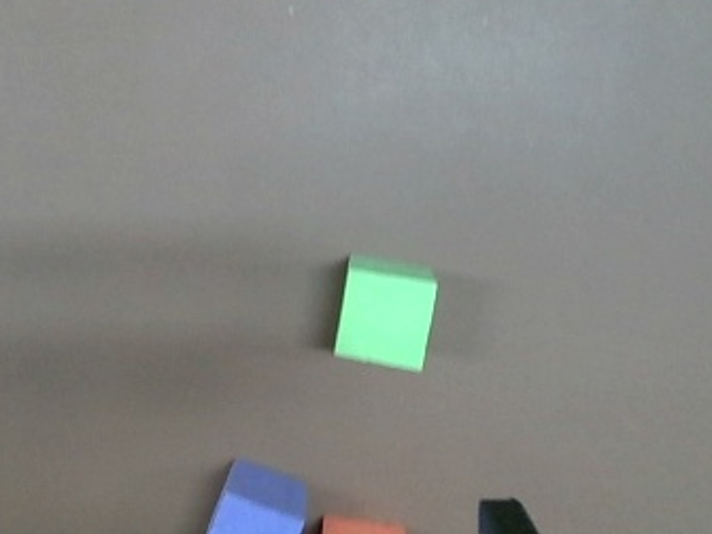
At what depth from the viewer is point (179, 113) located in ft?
1.898

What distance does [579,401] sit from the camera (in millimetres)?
630

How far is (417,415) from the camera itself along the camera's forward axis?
2.054 feet

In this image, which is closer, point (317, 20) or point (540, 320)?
point (317, 20)

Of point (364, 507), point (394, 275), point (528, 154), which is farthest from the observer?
point (364, 507)

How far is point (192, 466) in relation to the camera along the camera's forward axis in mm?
625

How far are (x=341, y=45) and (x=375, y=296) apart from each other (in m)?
0.179

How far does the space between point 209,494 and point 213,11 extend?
1.176 feet

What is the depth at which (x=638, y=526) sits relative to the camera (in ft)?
2.133

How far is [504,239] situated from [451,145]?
7.8 centimetres

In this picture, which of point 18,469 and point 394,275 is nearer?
point 394,275

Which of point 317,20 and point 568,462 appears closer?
point 317,20

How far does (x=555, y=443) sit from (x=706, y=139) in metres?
0.247

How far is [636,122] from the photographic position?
59.6 cm

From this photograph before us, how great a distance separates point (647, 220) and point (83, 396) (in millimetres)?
434

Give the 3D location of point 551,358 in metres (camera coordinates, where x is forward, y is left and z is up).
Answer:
(0.623, -0.143, -0.066)

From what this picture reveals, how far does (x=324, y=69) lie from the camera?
578 mm

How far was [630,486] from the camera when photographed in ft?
2.113

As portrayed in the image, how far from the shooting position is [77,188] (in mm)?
584

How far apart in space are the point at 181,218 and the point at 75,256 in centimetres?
8.4

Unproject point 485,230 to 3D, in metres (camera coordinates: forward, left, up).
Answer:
(0.604, -0.093, 0.027)

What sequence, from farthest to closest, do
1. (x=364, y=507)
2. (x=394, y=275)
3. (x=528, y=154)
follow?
(x=364, y=507), (x=528, y=154), (x=394, y=275)

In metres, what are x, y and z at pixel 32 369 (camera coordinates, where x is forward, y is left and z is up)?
(0.606, 0.243, -0.076)
